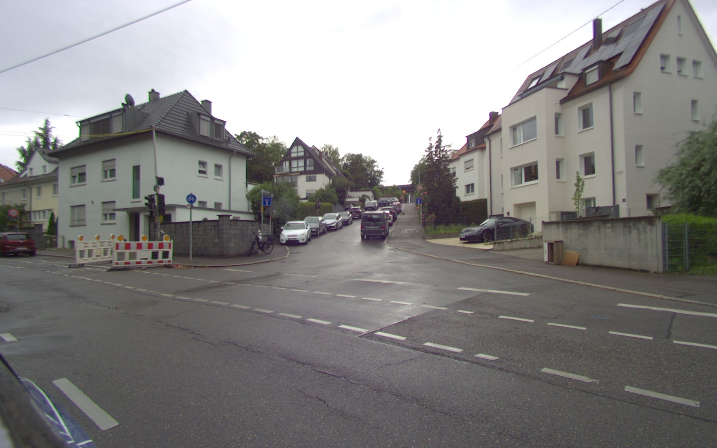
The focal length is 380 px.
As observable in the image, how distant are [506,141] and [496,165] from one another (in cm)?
376

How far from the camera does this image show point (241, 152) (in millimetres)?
29993

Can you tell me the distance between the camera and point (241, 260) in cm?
1667

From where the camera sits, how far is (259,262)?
15.9 m

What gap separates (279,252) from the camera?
68.4 feet

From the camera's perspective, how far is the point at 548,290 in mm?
8019

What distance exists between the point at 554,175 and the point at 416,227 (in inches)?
580

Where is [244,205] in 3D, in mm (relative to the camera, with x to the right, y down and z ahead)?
(-9394, -1469, 30909)

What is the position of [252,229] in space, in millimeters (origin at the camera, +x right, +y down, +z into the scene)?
(-5269, 271, 18506)

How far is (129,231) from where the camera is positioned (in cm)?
2512

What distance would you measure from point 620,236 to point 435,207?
65.6 feet

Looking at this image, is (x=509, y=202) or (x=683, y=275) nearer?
(x=683, y=275)

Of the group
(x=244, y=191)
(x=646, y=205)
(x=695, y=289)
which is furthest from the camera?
(x=244, y=191)

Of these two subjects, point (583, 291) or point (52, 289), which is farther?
point (52, 289)

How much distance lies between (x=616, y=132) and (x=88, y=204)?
35618 mm

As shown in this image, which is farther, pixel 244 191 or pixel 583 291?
pixel 244 191

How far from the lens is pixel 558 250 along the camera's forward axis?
43.6 feet

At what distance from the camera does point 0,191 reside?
47652mm

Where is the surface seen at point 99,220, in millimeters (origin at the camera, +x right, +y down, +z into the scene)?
(-18735, -239, 26906)

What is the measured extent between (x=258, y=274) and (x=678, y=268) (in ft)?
40.6

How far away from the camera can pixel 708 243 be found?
1057 centimetres

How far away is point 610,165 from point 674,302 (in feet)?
61.8

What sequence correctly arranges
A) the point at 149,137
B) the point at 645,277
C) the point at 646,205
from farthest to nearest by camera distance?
the point at 149,137, the point at 646,205, the point at 645,277
